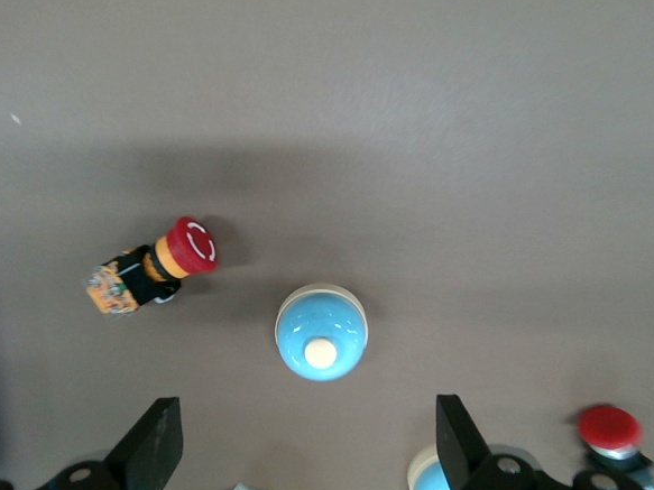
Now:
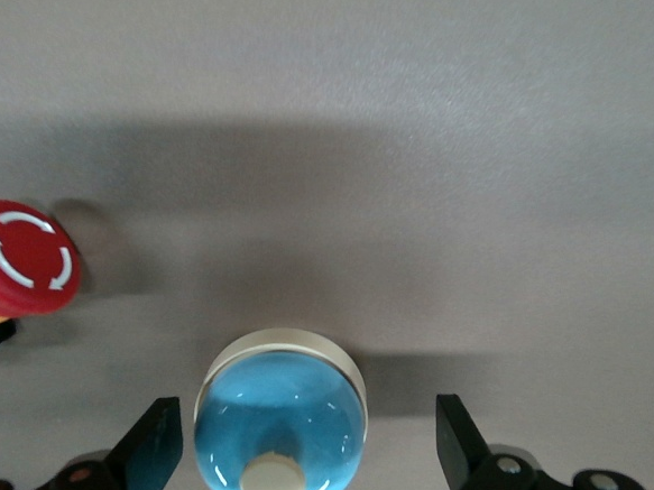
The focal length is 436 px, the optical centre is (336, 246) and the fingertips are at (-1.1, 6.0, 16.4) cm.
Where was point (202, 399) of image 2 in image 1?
[280, 318]
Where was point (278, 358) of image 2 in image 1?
[321, 296]
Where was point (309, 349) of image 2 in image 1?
[336, 292]
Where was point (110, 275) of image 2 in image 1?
[229, 255]
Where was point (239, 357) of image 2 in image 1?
[299, 296]
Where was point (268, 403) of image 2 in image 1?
[315, 317]
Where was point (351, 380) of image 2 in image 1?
[358, 308]
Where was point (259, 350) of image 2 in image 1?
[310, 293]
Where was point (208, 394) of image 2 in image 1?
[283, 314]
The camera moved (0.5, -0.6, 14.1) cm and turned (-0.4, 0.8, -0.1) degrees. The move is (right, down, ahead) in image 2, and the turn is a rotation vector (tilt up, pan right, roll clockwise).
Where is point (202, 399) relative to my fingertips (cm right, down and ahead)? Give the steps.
Same point in image 1: (280, 318)
Lens distortion: small
Without the rotation = (280, 318) rotated by (0.4, -0.8, 0.1) degrees = (274, 315)
Shift in y = 315 - 399 = -84 px
Pixels from centre = 315 - 246 = 69 px
Depth = (focal length × move down - pixels from centre × move ahead) / shift = (436 × (-0.6) - 69 × 14.1) / (-84) = (-261.6 - 972.9) / (-84) = -1234.5 / (-84) = 14.7 cm
Right of the camera = (x - centre x) × depth / focal length = (202 - 336) × 14.7 / 436 = -4.5 cm
Down from the camera = (y - centre y) × depth / focal length = (399 - 246) × 14.7 / 436 = 5.2 cm
Offset = (right, down, depth) - fingertips = (-4.5, 5.2, 14.7) - (-1.1, 6.0, 16.4) = (-3.4, -0.8, -1.7) cm
Between the fingers? maybe
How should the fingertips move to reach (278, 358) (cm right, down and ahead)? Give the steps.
Same point in image 1: (321, 296)
Lens distortion: small
Without the rotation = (321, 296) rotated by (0.4, -0.8, 0.1) degrees = (315, 293)
Shift in y = 293 - 358 = -65 px
Pixels from centre = 293 - 246 = 47 px
Depth = (focal length × move down - pixels from centre × move ahead) / shift = (436 × (-0.6) - 47 × 14.1) / (-65) = (-261.6 - 662.7) / (-65) = -924.3 / (-65) = 14.2 cm
Right of the camera = (x - centre x) × depth / focal length = (278 - 336) × 14.2 / 436 = -1.9 cm
Down from the camera = (y - centre y) × depth / focal length = (358 - 246) × 14.2 / 436 = 3.6 cm
Offset = (right, down, depth) - fingertips = (-1.9, 3.6, 14.2) - (-1.1, 6.0, 16.4) = (-0.8, -2.4, -2.2) cm
Between the fingers? no
